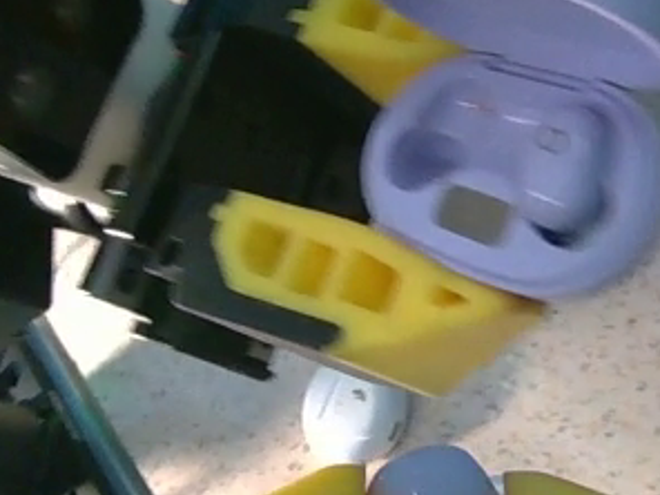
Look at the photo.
If I'm looking through this camera, how far away is the surface at (x=74, y=340) in cm? Round it. Number only.
55
If I'm looking through this camera, how far away is the surface at (x=123, y=491) in cm? Round it. Number only.
48
If I'm looking through this camera, how far away is the surface at (x=192, y=415) in cm? Round it. Number only.
46
If I'm looking through this camera, how far away is the surface at (x=643, y=426) in cm? Round it. Number only.
31
If I'm looking through this camera, how far away is the surface at (x=226, y=406) in cm? Round it. Number only.
45
If I'm looking through this camera, how far away is the surface at (x=480, y=418) in cm? Round it. Number only.
36
I'd like the distance from the camera to the surface at (x=569, y=25). Give it in cm. Round it. Number only.
14
